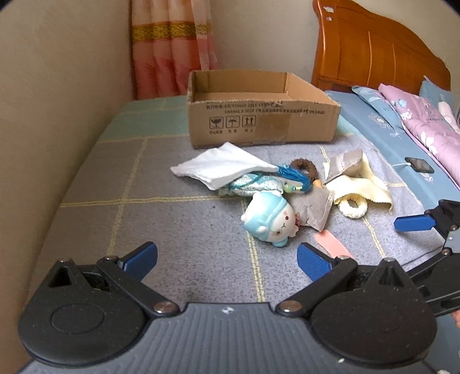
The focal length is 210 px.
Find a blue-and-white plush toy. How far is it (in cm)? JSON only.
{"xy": [269, 218], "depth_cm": 18.3}
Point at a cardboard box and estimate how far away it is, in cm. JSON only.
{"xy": [237, 107], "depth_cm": 28.4}
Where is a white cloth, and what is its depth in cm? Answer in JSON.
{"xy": [218, 167], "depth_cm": 24.7}
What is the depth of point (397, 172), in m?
0.574
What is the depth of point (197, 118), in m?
0.288
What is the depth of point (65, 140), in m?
0.266
